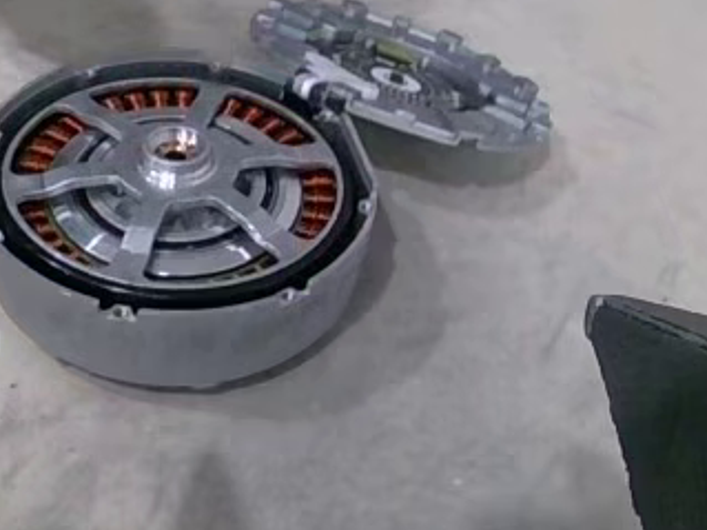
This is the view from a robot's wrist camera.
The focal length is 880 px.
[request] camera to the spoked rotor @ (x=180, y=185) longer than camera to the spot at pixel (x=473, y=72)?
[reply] No.
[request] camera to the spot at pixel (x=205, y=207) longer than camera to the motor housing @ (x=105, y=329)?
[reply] Yes.
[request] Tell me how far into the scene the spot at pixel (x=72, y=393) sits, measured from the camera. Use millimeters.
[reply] Approximately 188 mm.
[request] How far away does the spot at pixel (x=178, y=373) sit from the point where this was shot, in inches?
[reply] Around 7.2 in.
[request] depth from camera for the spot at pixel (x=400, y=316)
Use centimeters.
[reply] I'd say 21.7 cm.
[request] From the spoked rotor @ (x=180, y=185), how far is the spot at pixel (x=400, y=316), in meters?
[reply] Close to 0.062 m.
